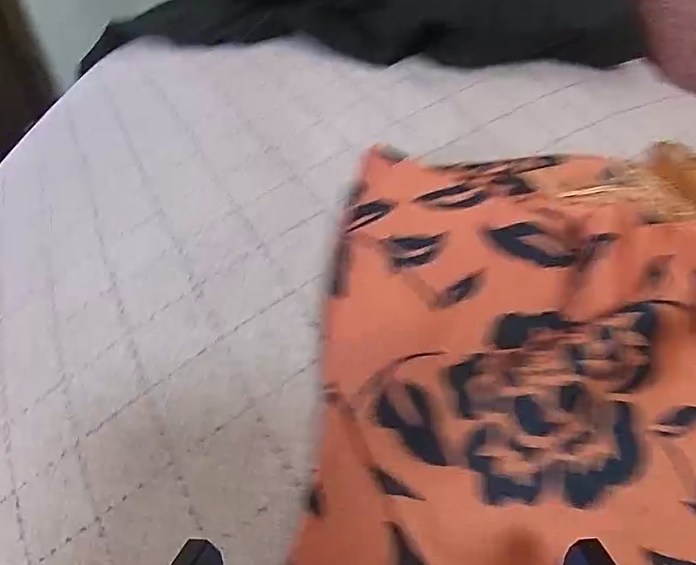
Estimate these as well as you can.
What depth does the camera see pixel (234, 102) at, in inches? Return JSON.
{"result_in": 13}
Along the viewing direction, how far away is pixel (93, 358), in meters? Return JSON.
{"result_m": 0.21}
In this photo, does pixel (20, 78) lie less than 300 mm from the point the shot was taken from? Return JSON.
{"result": false}
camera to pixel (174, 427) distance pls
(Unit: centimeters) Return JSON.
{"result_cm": 18}
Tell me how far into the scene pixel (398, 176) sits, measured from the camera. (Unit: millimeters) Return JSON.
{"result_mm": 233}
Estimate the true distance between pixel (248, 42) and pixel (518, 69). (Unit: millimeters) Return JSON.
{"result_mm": 206}
